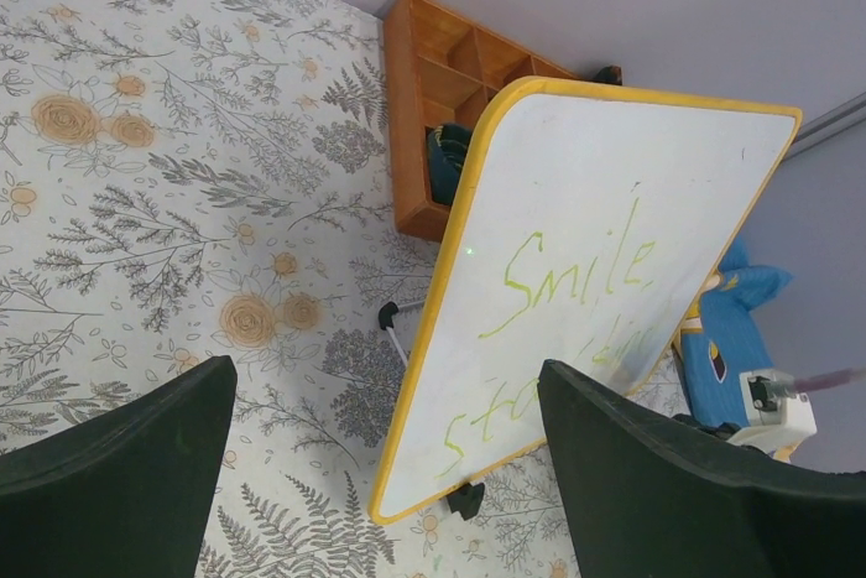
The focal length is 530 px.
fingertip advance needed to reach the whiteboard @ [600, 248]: 0.14 metres
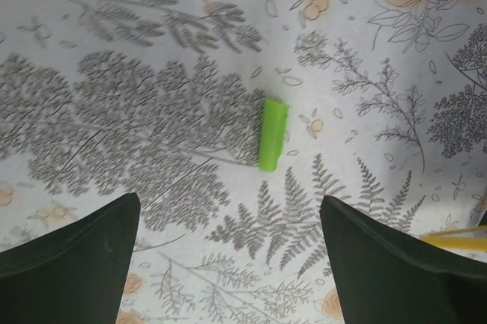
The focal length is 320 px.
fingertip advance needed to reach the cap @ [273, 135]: 0.04 metres
